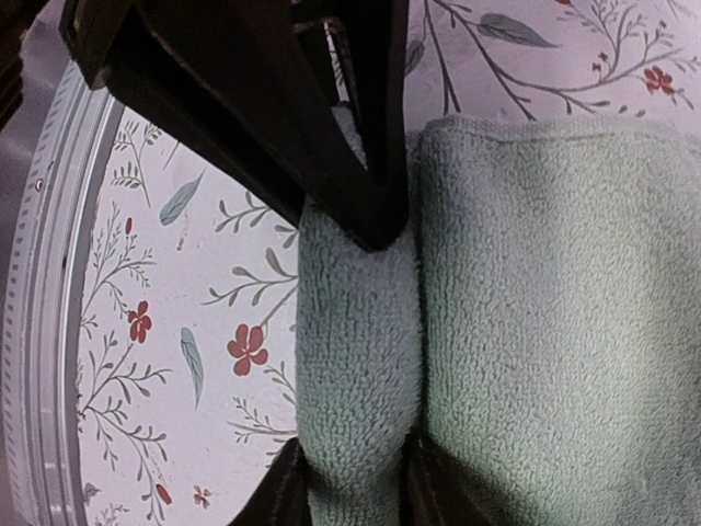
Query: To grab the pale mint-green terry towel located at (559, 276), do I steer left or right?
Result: Right
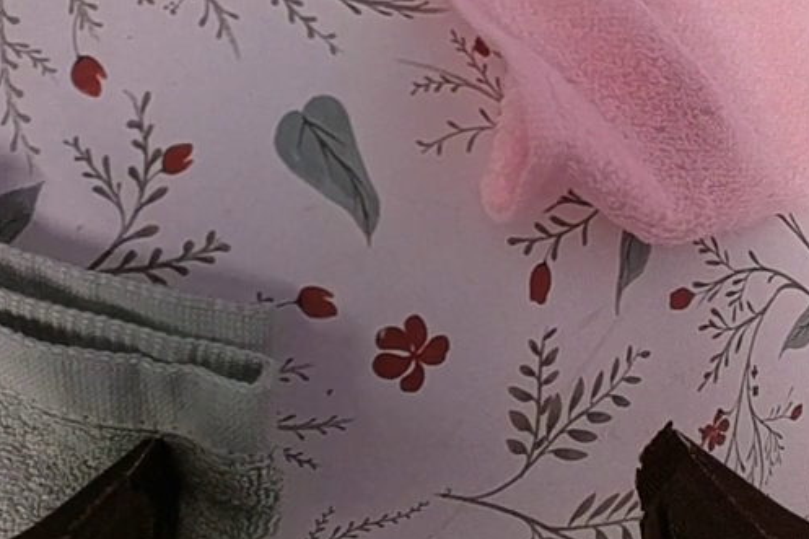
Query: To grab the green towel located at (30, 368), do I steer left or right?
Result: Left
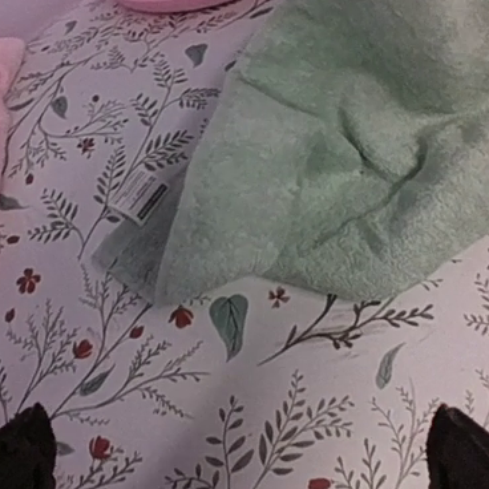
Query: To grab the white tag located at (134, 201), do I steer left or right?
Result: Left
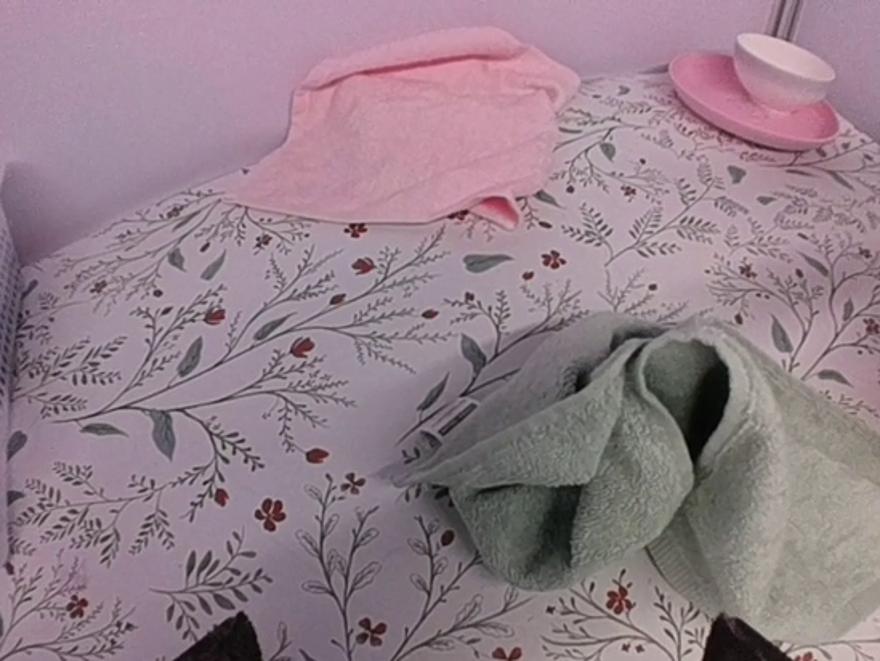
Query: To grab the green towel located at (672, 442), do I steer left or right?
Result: Right
